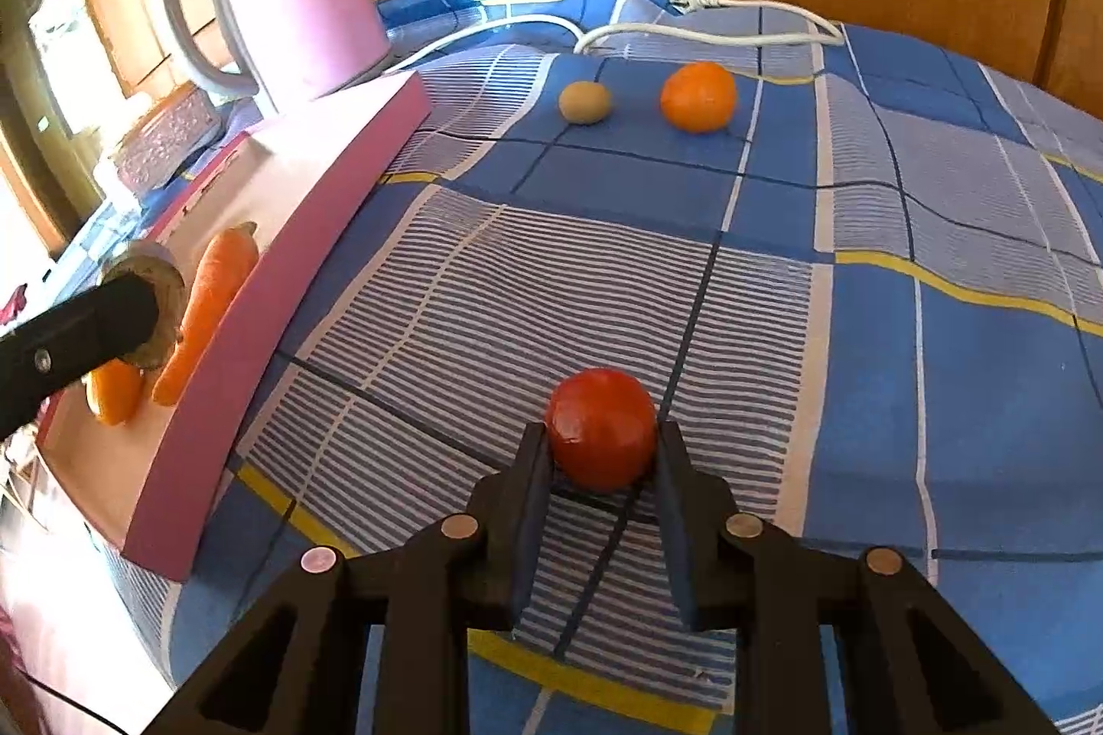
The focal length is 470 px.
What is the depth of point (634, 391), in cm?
11.5
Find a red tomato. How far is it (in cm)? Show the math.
Pixel: (601, 414)
Edges: (598, 368), (602, 491)
Size in the image = sqrt((602 - 598)**2 + (491 - 368)**2) = 123 px
Actual size ~ 3.1 cm
Distance from the camera = focal length * actual size / size in the image = 470 * 3.1 / 123 = 11.8 cm
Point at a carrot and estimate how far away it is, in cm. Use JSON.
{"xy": [231, 255], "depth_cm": 16.7}
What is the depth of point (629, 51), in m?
0.274
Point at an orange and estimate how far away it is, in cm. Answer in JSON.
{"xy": [698, 96], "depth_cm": 21.2}
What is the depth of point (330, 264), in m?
0.187
